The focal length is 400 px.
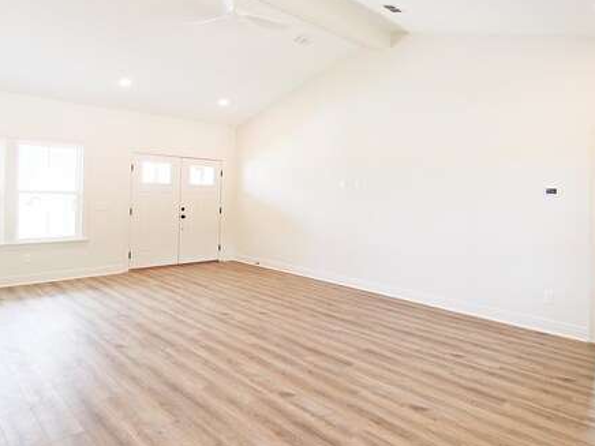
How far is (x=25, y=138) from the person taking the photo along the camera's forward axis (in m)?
5.67

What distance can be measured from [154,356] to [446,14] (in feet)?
14.6

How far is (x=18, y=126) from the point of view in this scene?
18.4 ft

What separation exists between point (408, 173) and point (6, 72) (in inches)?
219

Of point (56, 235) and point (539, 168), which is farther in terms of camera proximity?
point (56, 235)

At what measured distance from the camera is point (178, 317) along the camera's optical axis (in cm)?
448

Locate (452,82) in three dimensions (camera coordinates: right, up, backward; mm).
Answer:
(1952, 1796, -5042)

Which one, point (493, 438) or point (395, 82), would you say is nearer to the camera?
point (493, 438)

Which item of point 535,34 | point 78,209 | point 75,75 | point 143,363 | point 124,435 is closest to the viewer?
point 124,435

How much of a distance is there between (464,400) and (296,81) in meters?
5.43

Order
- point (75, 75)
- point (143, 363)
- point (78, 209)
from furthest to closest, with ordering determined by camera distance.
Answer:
1. point (78, 209)
2. point (75, 75)
3. point (143, 363)

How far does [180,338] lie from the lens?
12.5ft

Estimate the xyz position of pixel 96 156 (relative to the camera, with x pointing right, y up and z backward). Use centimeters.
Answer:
(-335, 112, -642)

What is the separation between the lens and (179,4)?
418cm

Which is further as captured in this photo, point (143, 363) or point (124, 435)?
point (143, 363)

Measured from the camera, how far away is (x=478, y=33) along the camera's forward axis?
4.69 metres

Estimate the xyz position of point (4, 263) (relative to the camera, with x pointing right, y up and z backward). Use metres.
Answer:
(-4.24, -0.58, -5.64)

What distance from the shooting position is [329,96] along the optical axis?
6510 millimetres

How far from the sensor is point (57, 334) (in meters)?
3.84

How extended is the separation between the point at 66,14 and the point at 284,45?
2.72 m

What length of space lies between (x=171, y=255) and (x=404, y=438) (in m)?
6.07

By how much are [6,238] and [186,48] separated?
376 cm

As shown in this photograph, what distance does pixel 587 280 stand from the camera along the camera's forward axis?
415cm
